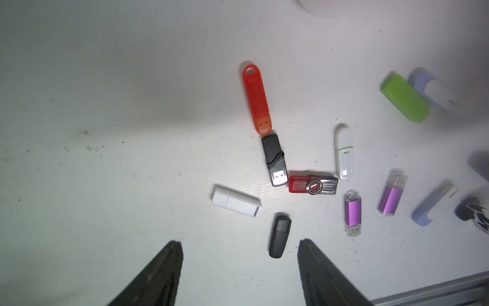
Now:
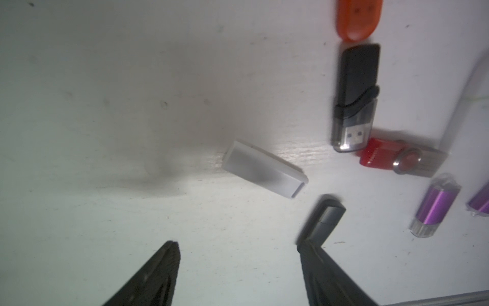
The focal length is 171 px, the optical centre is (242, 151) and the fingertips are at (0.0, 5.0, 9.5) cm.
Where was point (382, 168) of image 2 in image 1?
[302, 192]
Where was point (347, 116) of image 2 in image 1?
[271, 167]
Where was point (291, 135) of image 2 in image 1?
[247, 180]
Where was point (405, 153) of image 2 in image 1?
[309, 183]
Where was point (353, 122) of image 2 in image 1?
[276, 170]
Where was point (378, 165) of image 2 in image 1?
[300, 191]
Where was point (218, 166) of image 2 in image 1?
[209, 203]
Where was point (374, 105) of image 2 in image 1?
[284, 160]
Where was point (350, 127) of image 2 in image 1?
[275, 172]
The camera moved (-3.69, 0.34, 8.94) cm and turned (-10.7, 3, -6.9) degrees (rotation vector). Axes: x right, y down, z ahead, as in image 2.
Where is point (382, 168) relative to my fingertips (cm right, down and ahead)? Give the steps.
In image 1: (302, 192)
Lens distortion: small
Corrected for the turn = (302, 192) rotated by (10.7, -3, 6.9) degrees = (287, 165)
Parallax in x = 287 - 382 = -95 px
Pixels from centre = 287 - 242 = 45 px
Depth = (focal length * move right - pixels from centre * move ahead) / parallax = (171 * (-3.69) - 45 * 8.94) / (-95) = (-630.99 - 402.3) / (-95) = -1033.29 / (-95) = 10.9 cm
Right of the camera = (x - centre x) * depth / focal length = (382 - 242) * 10.9 / 171 = 8.9 cm
Down from the camera = (y - centre y) * depth / focal length = (168 - 151) * 10.9 / 171 = 1.1 cm
From the fingertips = (right, down, depth) - fingertips = (8.9, 1.1, 10.9) - (0.0, 5.0, 9.5) = (8.9, -3.9, 1.4) cm
Is that point where the fingertips would close? no
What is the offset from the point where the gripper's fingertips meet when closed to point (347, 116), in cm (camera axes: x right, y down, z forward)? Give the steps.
In image 1: (271, 167)
Lens distortion: small
Corrected for the turn = (271, 167) rotated by (10.7, -3, 6.9) degrees = (262, 138)
Parallax in x = 262 - 347 = -85 px
Pixels from centre = 262 - 242 = 20 px
Depth = (focal length * move right - pixels from centre * move ahead) / parallax = (171 * (-3.69) - 20 * 8.94) / (-85) = (-630.99 - 178.8) / (-85) = -809.79 / (-85) = 9.5 cm
Right of the camera ~ 5.9 cm
Down from the camera ~ -1.8 cm
From the fingertips = (right, down, depth) - fingertips = (5.9, -1.8, 9.5) - (0.0, 5.0, 9.5) = (5.9, -6.8, 0.0) cm
Is that point where the fingertips would close? no
